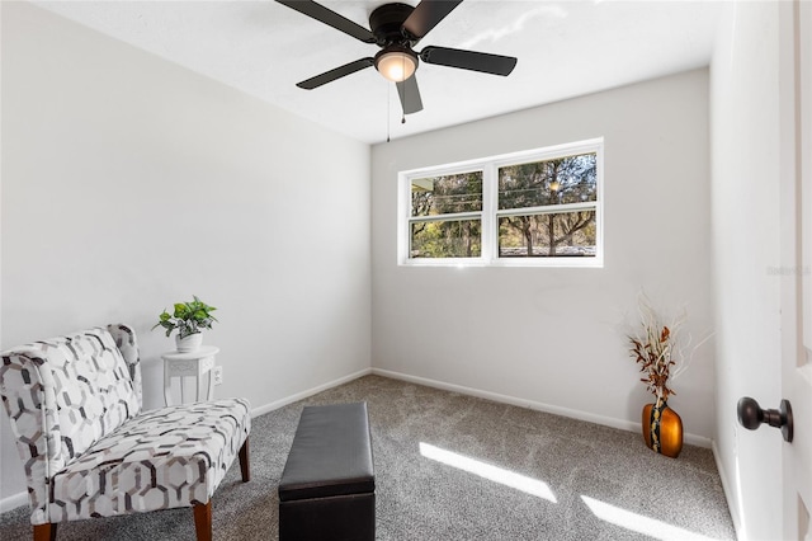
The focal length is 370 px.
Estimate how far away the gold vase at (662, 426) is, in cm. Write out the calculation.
Opposite edges: (663, 401), (663, 456)
Physical span ≈ 34.3 cm
Apparent span = 456 − 401 = 55 px
Depth = focal length × physical span ÷ apparent span = 370 × 34.3 ÷ 55 = 230.7 cm
